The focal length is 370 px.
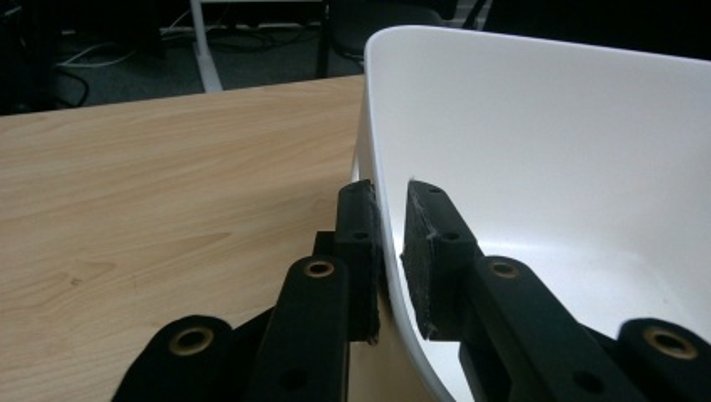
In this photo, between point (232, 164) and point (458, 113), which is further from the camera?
point (232, 164)

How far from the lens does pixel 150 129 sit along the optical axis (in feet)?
1.083

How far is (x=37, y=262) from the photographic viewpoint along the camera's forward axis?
0.226 m

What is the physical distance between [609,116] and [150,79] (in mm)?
1691

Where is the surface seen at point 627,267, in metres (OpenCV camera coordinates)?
(0.204, 0.049, 0.270)

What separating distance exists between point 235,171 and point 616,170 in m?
0.286

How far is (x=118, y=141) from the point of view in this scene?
12.35 inches

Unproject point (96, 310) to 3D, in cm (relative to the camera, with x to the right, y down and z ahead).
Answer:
(-15.0, 6.3, 20.8)

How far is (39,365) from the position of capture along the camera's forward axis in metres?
0.185

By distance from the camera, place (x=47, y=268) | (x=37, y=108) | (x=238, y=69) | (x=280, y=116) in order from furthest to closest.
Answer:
(x=238, y=69) > (x=37, y=108) > (x=280, y=116) > (x=47, y=268)

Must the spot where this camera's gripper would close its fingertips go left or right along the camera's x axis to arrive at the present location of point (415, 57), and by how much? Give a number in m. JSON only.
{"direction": "right", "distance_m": 0.023}

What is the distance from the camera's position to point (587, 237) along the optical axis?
0.275 meters

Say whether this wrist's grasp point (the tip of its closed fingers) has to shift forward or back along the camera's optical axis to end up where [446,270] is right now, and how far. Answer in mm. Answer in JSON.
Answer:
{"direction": "back", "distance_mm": 37}

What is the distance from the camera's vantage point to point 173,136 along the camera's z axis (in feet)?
1.075

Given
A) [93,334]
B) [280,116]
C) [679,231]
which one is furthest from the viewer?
[280,116]

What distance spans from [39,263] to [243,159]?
155 mm

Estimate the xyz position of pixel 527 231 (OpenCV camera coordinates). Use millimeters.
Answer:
(128, 23, 271)

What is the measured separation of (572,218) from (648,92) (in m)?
0.094

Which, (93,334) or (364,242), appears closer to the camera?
(364,242)

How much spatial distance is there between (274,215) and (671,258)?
291 mm

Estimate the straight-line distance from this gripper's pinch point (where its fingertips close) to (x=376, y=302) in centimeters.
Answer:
3.7

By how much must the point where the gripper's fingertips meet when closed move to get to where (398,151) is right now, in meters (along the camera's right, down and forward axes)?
(0.017, -0.039, 0.113)

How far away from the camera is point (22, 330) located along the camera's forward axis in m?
0.196

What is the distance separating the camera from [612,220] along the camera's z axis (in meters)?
0.270

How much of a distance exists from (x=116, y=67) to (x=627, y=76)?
184.7 cm

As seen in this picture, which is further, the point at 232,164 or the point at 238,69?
the point at 238,69

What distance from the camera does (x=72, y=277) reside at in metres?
0.221
